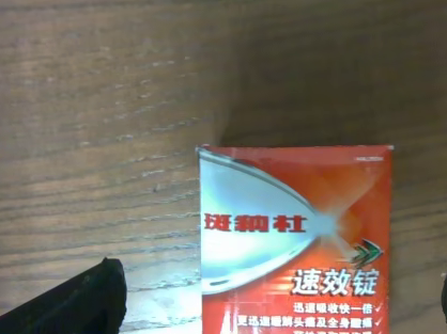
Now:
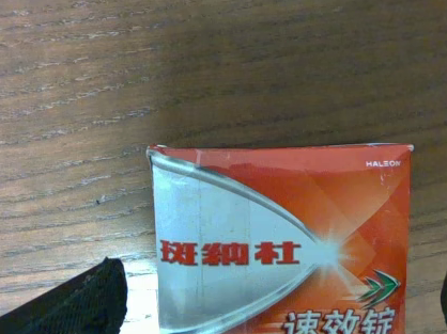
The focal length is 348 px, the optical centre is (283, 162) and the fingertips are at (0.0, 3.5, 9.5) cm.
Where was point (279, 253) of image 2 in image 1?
[291, 224]
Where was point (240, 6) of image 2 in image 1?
[267, 41]
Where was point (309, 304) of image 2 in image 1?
[312, 263]
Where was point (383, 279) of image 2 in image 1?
[369, 246]
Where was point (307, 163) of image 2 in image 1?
[312, 158]
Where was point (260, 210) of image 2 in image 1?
[277, 192]
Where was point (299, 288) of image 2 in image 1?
[305, 251]
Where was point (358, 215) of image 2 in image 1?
[350, 197]
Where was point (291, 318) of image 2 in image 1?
[299, 273]
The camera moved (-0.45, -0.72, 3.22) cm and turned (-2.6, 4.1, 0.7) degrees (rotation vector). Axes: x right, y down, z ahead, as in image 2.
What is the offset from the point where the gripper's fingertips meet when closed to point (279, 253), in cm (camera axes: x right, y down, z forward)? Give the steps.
Match in image 1: (291, 224)
Lens distortion: small
Without the rotation = (291, 224) rotated by (2.6, -4.1, -0.7) degrees = (267, 208)
Shift in y = 208 - 253 = -45 px
Pixels from centre = 208 - 162 = 46 px
Depth = (focal length · move down - pixels from centre · move ahead) / shift = (348 · (-0.72) - 46 · 3.22) / (-45) = (-250.56 - 148.12) / (-45) = -398.68 / (-45) = 8.9 cm
Right of the camera = (x - centre x) · depth / focal length = (279 - 283) · 8.9 / 348 = -0.1 cm
Down from the camera = (y - centre y) · depth / focal length = (253 - 162) · 8.9 / 348 = 2.3 cm
Offset = (right, down, depth) - fingertips = (-0.1, 2.3, 8.9) - (0.0, 3.5, 9.5) = (-0.1, -1.2, -0.6) cm
Would the fingertips close on that exact spot? maybe
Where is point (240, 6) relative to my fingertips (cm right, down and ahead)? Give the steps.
Match in image 1: (267, 41)
Lens distortion: small
Without the rotation = (267, 41) rotated by (2.6, -4.1, -0.7) degrees = (240, 23)
Shift in y = 23 - 6 = 17 px
Pixels from centre = 23 - 162 = -139 px
Depth = (focal length · move down - pixels from centre · move ahead) / shift = (348 · (-0.72) - (-139) · 3.22) / 17 = (-250.56 - (-447.58)) / 17 = 197.02 / 17 = 11.6 cm
Right of the camera = (x - centre x) · depth / focal length = (240 - 283) · 11.6 / 348 = -1.4 cm
Down from the camera = (y - centre y) · depth / focal length = (6 - 162) · 11.6 / 348 = -5.2 cm
Offset = (right, down, depth) - fingertips = (-1.4, -5.2, 11.6) - (0.0, 3.5, 9.5) = (-1.4, -8.7, 2.1) cm
Would the fingertips close on that exact spot? no
